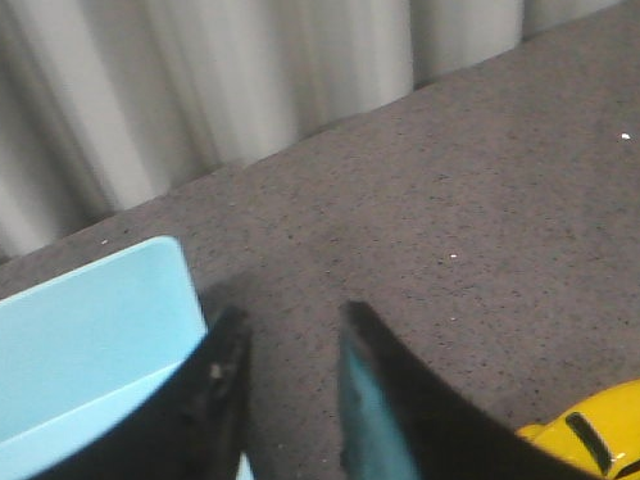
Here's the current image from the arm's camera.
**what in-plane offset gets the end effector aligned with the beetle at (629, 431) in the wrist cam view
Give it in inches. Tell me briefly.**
It needs 6.2 inches to the right and 5.2 inches down.

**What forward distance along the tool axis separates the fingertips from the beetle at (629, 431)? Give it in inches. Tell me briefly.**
About 5.4 inches.

